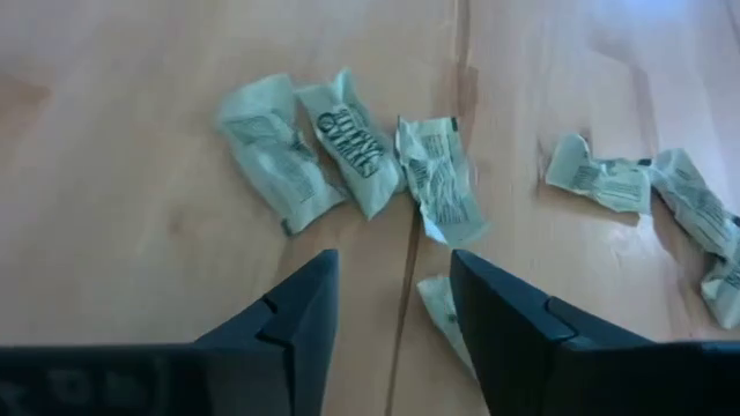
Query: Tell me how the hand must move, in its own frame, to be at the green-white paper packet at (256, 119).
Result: Left by 5.0 cm, up by 3.8 cm, forward by 4.0 cm
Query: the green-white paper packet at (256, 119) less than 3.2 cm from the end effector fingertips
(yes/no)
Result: No
